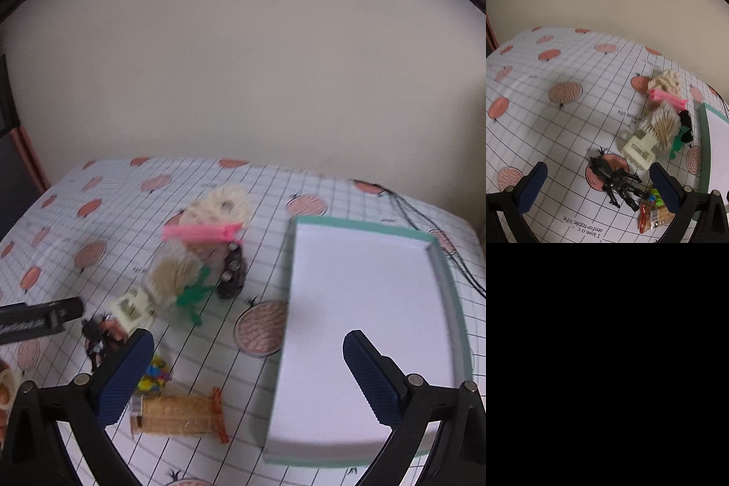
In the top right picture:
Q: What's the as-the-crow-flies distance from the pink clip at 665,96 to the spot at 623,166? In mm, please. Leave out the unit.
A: 153
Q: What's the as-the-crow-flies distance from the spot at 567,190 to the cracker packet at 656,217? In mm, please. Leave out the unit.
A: 147
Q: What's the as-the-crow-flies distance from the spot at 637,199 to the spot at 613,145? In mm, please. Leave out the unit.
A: 102
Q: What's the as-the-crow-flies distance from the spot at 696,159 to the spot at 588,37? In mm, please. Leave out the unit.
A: 488
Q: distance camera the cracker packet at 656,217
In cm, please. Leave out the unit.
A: 13.1
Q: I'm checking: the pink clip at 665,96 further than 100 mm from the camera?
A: Yes
